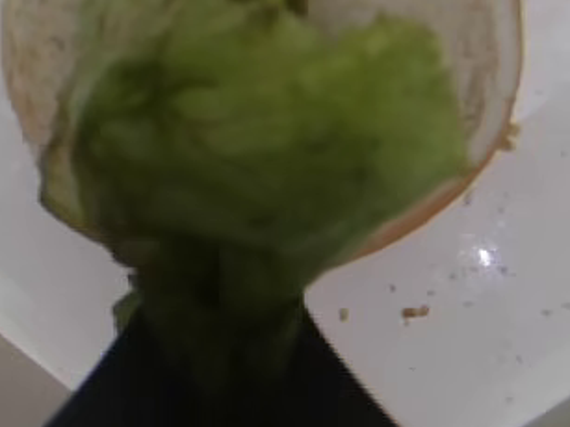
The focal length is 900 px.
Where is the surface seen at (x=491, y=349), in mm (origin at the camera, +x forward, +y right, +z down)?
(203, 44, 29)

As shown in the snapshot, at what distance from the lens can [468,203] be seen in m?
0.185

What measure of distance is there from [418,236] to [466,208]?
0.45 inches

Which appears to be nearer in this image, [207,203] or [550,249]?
[207,203]

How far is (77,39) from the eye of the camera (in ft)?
0.518

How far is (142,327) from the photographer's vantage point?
0.103 metres

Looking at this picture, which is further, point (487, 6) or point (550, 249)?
point (550, 249)

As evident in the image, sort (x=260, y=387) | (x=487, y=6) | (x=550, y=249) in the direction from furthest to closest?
1. (x=550, y=249)
2. (x=487, y=6)
3. (x=260, y=387)

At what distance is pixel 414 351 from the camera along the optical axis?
205 mm

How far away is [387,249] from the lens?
0.192m

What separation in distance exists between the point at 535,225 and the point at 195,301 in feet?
0.350

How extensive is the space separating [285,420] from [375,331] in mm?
118

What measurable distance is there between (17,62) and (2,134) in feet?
0.085

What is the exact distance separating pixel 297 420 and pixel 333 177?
25 mm

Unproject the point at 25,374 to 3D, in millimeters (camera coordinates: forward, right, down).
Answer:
(211, -60, 37)

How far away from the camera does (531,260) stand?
191mm

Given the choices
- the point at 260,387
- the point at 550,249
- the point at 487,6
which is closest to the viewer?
the point at 260,387

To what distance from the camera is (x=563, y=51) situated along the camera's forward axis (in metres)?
0.168

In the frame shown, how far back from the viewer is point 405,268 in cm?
19.4

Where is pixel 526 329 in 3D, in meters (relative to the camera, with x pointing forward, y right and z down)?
(0.200, 0.050, 0.024)

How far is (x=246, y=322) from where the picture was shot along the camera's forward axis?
0.333 feet

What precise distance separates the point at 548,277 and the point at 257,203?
11.5 centimetres
